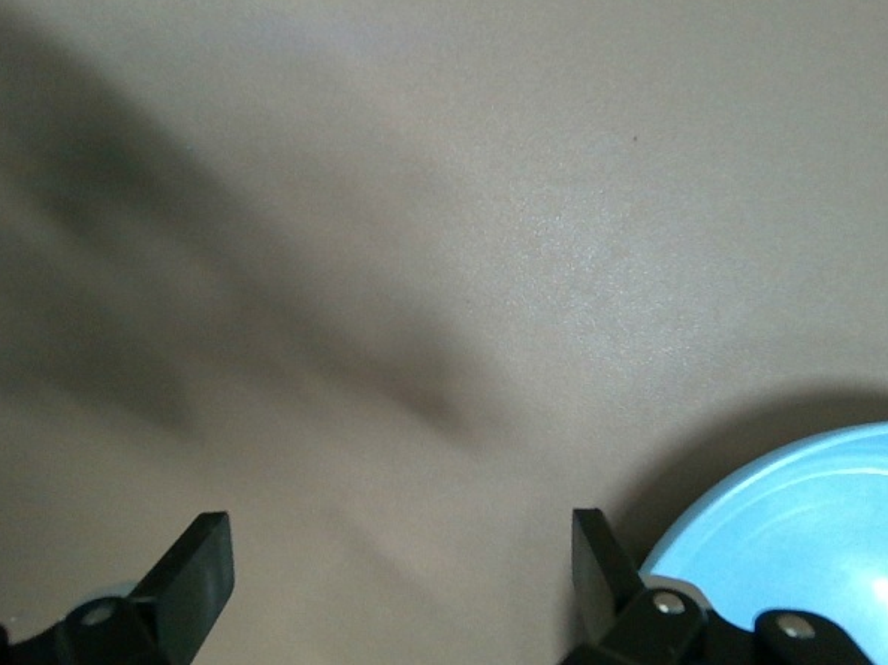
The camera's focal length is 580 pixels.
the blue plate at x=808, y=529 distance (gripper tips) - 6.0 in
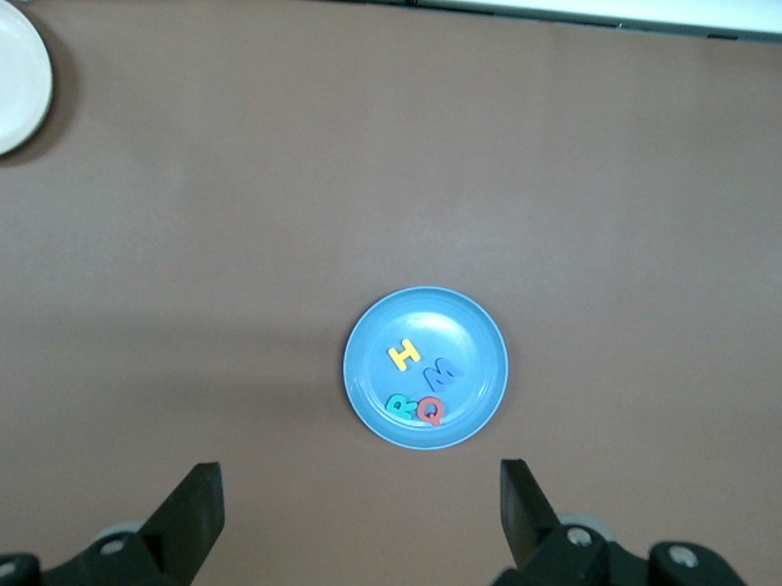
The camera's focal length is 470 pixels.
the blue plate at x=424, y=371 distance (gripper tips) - 16.6 in
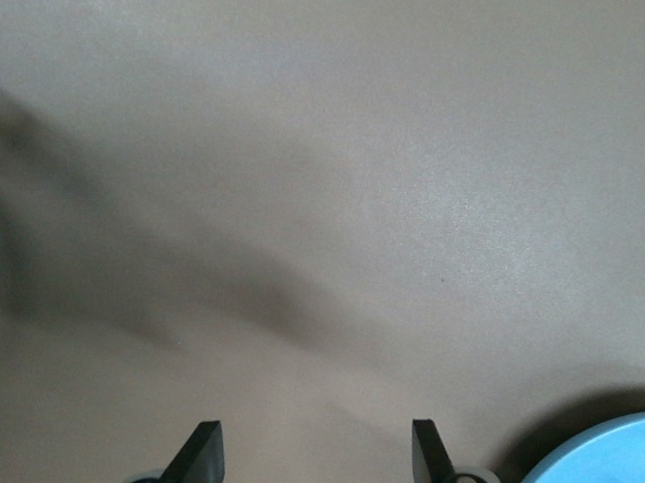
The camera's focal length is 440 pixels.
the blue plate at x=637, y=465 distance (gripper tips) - 8.4 in
